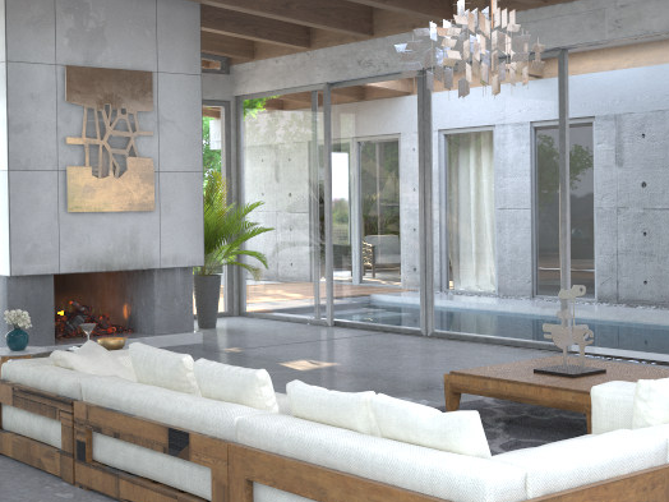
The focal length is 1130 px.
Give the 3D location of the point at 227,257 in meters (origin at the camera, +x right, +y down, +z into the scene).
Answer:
(-1.32, 0.08, 14.06)

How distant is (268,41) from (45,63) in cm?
298

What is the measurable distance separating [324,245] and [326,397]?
8.50 m

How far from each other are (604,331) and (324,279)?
314 centimetres

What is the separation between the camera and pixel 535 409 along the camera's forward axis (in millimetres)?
7401

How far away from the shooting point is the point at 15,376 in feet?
20.1

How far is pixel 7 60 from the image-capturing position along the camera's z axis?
10.00 m

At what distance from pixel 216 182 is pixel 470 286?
329 centimetres

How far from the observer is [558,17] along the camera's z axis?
394 inches

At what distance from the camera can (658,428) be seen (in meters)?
4.18

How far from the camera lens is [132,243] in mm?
10836

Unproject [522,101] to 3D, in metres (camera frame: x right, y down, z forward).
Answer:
(1.76, -1.40, 10.56)

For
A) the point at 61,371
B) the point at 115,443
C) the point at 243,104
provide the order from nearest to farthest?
the point at 115,443, the point at 61,371, the point at 243,104

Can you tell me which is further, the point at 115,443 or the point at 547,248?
the point at 547,248

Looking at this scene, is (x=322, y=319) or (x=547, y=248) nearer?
(x=547, y=248)

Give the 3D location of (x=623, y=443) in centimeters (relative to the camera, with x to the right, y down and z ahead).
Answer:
(100, 67, 393)

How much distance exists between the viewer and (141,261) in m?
10.9

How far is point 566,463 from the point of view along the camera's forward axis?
12.2 feet

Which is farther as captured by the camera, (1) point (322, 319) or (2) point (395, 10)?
(1) point (322, 319)

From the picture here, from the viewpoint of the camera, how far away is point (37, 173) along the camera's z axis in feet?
33.5

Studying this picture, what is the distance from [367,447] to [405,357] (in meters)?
6.21

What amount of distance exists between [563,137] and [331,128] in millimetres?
3342

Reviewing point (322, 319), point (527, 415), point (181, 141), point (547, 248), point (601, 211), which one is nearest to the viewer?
point (527, 415)
